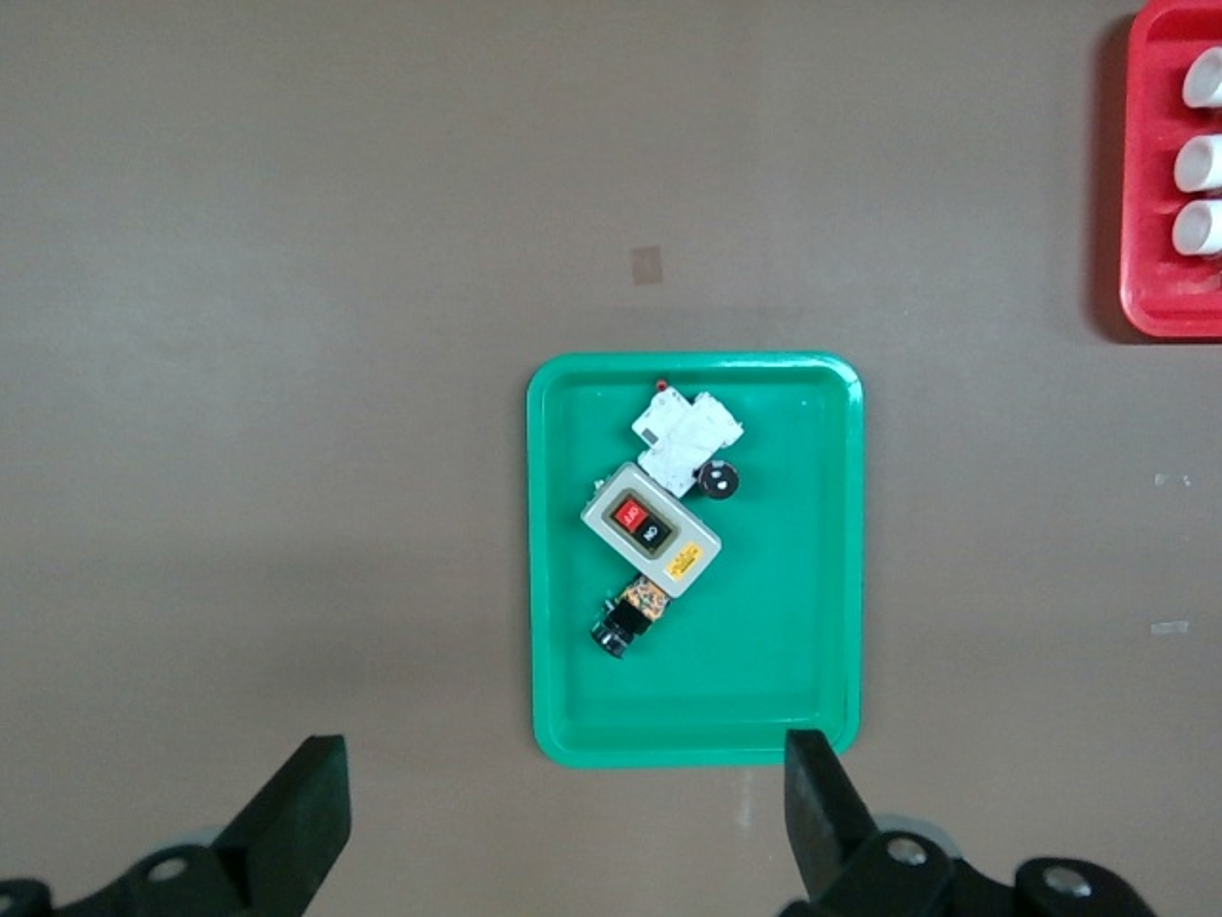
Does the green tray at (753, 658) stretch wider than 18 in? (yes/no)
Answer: no
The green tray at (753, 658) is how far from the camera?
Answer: 61.6 cm
